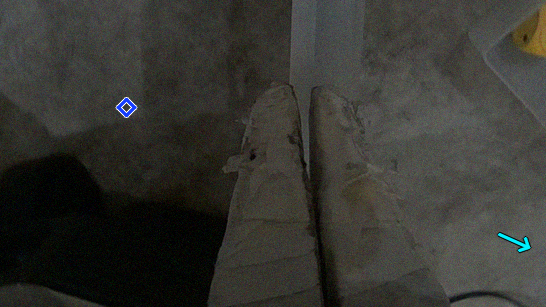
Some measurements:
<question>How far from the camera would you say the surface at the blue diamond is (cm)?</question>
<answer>50.3 centimetres.</answer>
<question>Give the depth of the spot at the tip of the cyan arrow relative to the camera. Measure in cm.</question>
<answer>56.8 centimetres.</answer>
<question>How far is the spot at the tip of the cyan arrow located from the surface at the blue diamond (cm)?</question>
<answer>52.9 centimetres.</answer>
